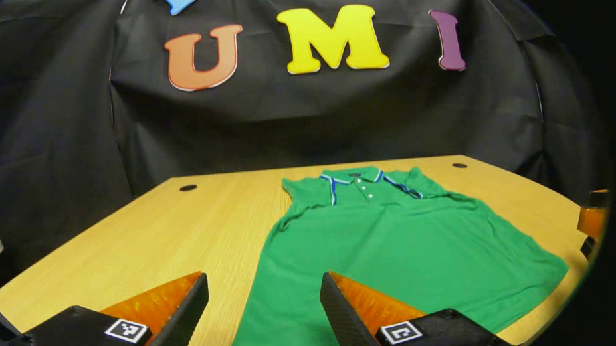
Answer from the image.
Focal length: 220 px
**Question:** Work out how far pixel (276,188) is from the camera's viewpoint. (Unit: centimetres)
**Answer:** 52.3 cm.

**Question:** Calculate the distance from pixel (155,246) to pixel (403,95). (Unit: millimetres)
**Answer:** 819 mm.

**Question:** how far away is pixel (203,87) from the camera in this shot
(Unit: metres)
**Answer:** 0.587 m.

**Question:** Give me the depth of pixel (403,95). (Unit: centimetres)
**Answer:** 63.6 cm.

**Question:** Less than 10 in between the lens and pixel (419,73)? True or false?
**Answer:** False.

